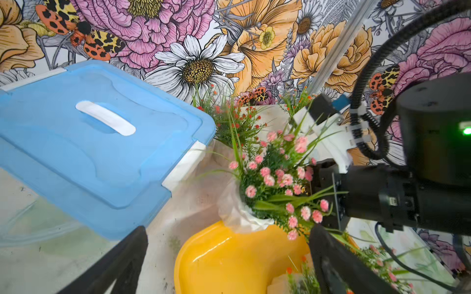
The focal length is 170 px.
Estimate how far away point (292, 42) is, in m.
0.604
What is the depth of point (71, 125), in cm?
25.5
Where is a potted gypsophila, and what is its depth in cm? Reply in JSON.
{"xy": [267, 196], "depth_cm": 20.2}
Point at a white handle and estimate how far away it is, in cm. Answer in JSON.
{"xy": [107, 116], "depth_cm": 27.6}
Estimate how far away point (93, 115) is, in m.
0.272
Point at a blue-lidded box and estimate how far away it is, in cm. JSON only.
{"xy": [102, 141], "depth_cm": 25.0}
